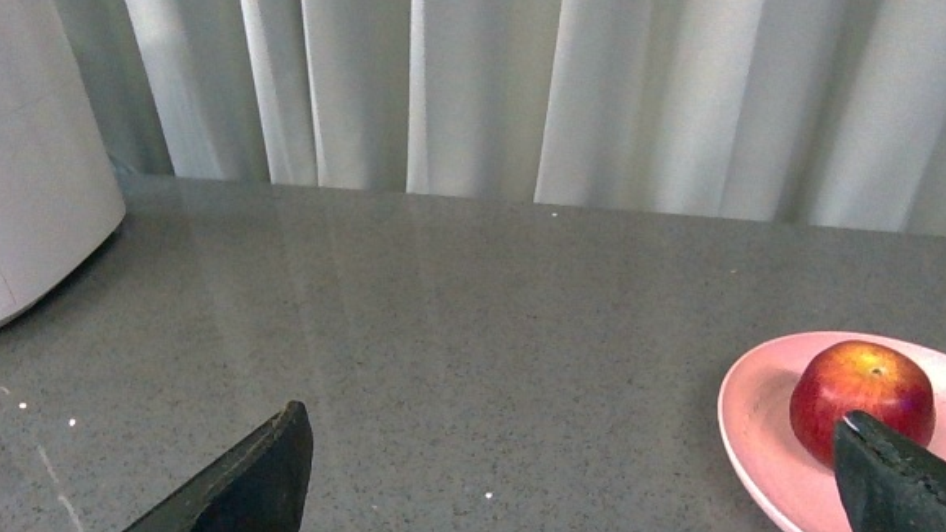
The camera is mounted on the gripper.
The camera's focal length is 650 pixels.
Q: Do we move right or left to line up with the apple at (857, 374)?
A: right
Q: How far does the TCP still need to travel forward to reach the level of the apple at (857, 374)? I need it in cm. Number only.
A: 22.4
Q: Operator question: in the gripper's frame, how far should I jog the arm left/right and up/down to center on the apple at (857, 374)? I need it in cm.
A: right: 19.6, down: 15.9
